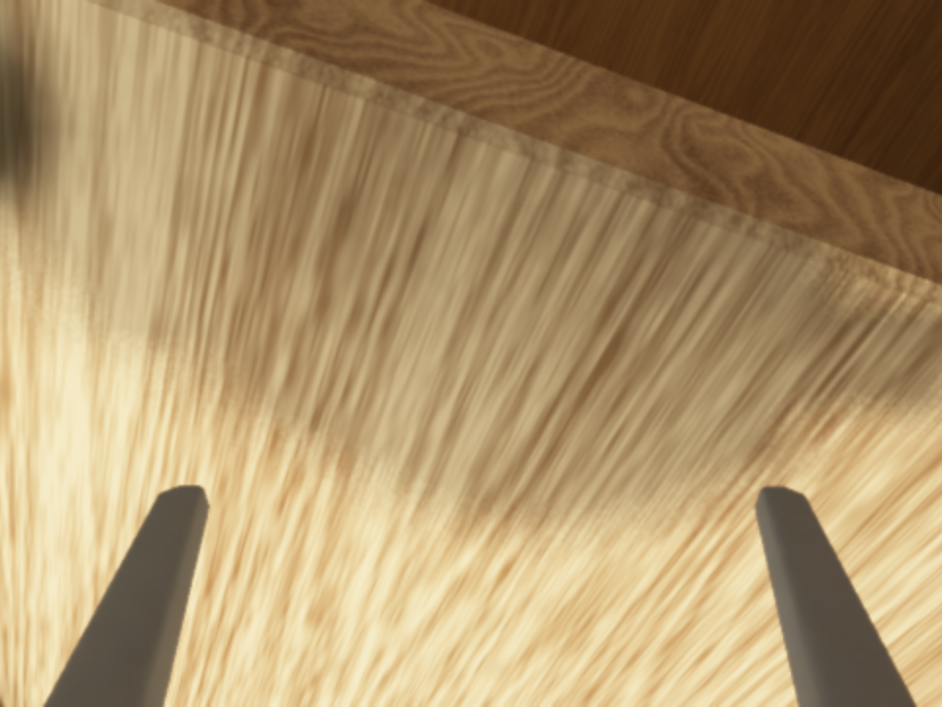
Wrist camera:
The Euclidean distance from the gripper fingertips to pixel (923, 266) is 0.068 m.
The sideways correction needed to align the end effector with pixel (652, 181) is 0.022 m right.
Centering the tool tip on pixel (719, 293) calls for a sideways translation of 0.032 m right.
